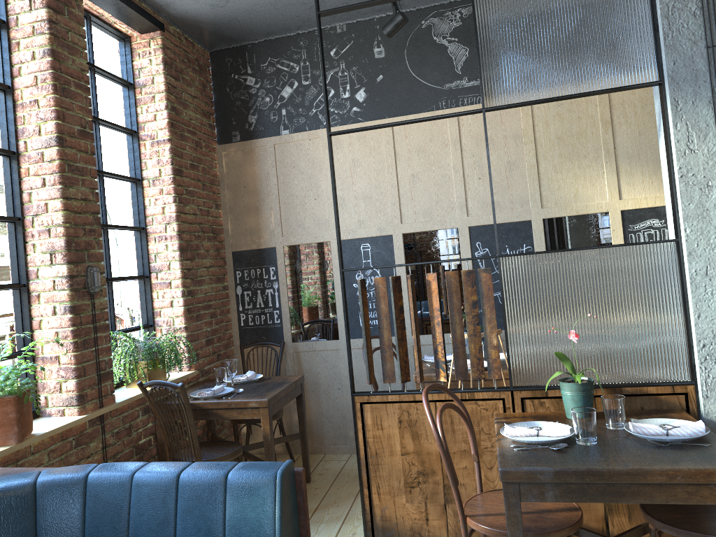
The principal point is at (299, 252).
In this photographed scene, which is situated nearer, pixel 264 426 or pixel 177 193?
pixel 264 426

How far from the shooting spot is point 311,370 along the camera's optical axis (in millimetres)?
4825

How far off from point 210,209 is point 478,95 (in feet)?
7.18

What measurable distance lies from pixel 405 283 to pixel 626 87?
229cm

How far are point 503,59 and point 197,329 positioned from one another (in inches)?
107

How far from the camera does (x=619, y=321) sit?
2.64 metres

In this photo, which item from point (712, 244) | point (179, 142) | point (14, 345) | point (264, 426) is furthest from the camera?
point (179, 142)

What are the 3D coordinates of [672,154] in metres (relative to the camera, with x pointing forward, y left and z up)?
(2.56, -1.55, 0.41)

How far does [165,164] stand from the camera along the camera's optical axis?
4.30m

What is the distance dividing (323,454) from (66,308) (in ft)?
8.27

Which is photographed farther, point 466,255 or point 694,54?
point 466,255

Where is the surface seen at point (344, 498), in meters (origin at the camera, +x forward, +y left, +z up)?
(3.85, -0.28, -1.53)

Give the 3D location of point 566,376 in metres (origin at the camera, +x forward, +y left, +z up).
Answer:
(2.70, -1.17, -0.54)

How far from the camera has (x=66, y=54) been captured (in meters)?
3.24

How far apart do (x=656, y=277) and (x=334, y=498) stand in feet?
7.53

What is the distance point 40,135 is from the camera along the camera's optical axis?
315cm

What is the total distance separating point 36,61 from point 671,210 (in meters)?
3.11

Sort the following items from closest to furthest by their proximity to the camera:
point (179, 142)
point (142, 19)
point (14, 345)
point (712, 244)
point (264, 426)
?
point (712, 244), point (14, 345), point (264, 426), point (142, 19), point (179, 142)

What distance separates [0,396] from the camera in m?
2.62

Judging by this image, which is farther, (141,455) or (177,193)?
(177,193)

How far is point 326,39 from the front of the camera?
4818mm

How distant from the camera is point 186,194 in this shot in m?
4.44

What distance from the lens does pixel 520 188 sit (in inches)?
173
